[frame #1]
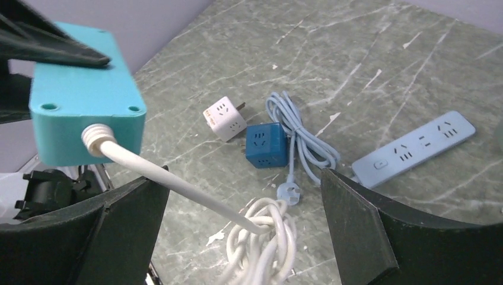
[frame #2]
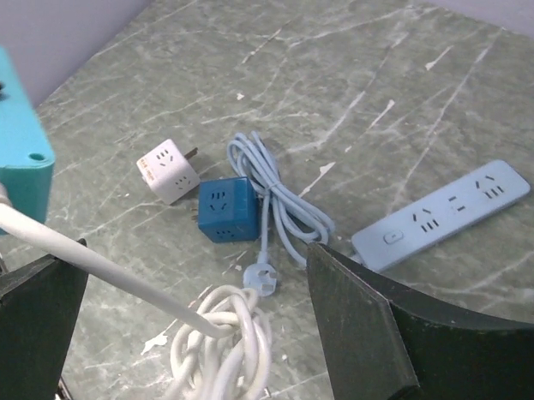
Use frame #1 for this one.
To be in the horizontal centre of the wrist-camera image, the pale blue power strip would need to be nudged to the left.
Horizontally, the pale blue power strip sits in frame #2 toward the right.
